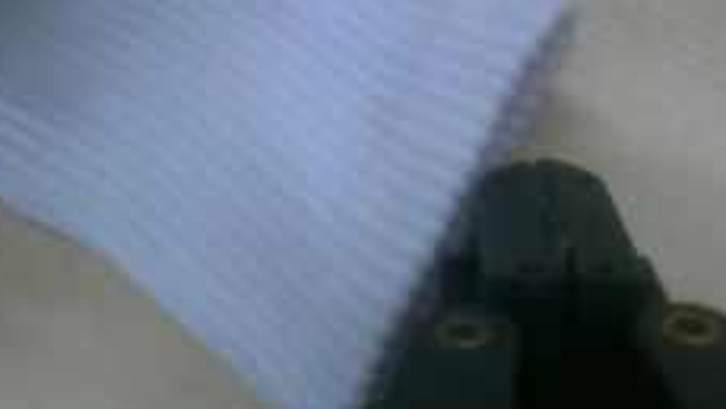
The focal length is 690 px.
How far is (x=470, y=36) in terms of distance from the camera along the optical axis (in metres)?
0.093

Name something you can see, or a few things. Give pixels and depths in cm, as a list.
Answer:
- ribbed cuff (194, 77): 11.1 cm

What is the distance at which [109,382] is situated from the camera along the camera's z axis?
130mm

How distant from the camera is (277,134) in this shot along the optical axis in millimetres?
104

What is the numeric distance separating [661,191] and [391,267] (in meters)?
0.049

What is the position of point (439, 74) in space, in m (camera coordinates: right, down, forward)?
(0.011, -0.018, 0.094)

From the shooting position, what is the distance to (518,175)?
3.35 inches

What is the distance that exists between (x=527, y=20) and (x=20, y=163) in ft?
0.317

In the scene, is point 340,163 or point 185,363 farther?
point 185,363

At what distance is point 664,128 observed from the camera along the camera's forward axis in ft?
0.356

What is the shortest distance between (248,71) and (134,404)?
0.062 m

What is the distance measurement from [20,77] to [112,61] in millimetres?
30

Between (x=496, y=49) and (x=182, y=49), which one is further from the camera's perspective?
(x=182, y=49)

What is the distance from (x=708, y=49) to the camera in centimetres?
10.7

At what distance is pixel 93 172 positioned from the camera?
0.382 feet

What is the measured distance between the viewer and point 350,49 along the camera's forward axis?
10.4 centimetres

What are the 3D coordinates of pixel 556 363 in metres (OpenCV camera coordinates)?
(0.019, 0.016, 0.067)
